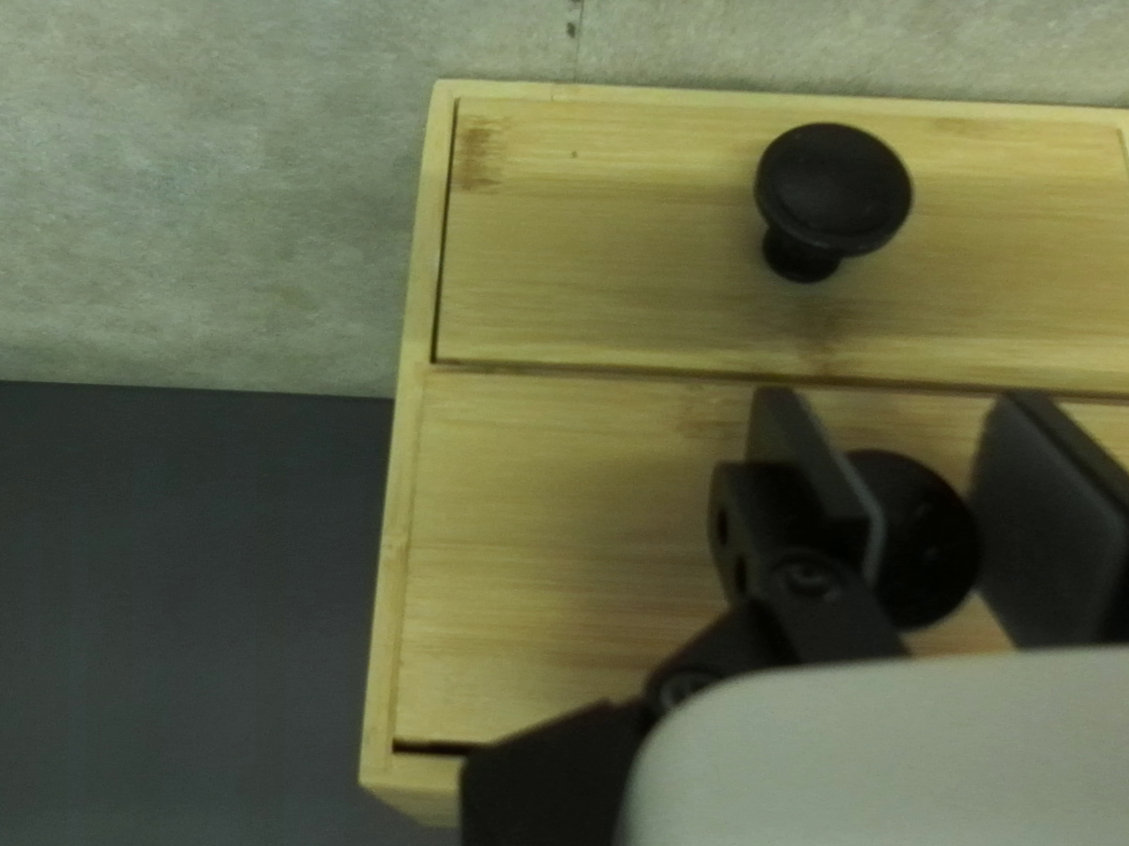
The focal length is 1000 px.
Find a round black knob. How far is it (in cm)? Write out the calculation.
Pixel: (829, 189)
Edges: (767, 226), (895, 154)
Apparent span = √((895 - 767)² + (226 - 154)²) = 147 px
Real span ≈ 2.8 cm
Depth = focal length · real span / apparent span = 1000 · 2.8 / 147 = 19.0 cm
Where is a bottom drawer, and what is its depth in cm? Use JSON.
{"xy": [549, 574], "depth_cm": 18.2}
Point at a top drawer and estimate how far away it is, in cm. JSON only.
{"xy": [605, 273], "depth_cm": 20.8}
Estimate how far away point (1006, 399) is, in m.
0.15
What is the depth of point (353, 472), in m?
0.45
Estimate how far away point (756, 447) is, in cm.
15.7
